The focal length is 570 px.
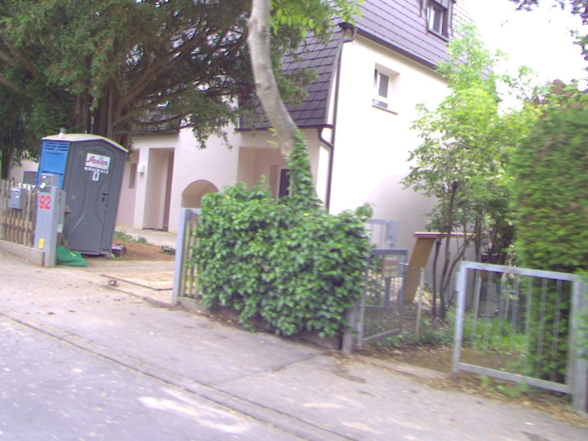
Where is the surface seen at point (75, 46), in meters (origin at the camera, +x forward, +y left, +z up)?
(8.93, 3.35, 2.59)

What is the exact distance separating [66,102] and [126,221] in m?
11.1

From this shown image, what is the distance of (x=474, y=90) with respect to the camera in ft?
38.3

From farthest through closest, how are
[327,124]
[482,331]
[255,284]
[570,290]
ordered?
1. [327,124]
2. [482,331]
3. [255,284]
4. [570,290]

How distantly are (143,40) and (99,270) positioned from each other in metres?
3.69

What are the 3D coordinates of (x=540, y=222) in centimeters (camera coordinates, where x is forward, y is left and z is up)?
(503, -222, -2)

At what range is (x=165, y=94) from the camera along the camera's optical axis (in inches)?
503

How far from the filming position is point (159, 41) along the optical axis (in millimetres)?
10288

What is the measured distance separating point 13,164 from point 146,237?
24.3 feet

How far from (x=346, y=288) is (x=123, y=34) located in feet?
19.4

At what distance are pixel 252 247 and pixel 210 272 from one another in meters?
0.79

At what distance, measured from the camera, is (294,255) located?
605 centimetres

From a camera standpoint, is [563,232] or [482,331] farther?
[482,331]

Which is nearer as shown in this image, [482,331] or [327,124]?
[482,331]

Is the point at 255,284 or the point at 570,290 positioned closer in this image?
the point at 570,290

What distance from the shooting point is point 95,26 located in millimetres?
9404

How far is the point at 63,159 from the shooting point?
1053cm

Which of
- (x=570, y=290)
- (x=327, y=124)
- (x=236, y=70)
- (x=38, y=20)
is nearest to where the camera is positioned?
(x=570, y=290)

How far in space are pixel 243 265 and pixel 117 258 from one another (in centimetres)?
542

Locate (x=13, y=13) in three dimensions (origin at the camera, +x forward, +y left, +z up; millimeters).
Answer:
(9900, 4751, 3397)

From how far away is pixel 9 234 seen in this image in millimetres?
9580

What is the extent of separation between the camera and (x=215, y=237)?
22.2 ft

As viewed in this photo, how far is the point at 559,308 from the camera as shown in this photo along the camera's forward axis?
16.9 ft
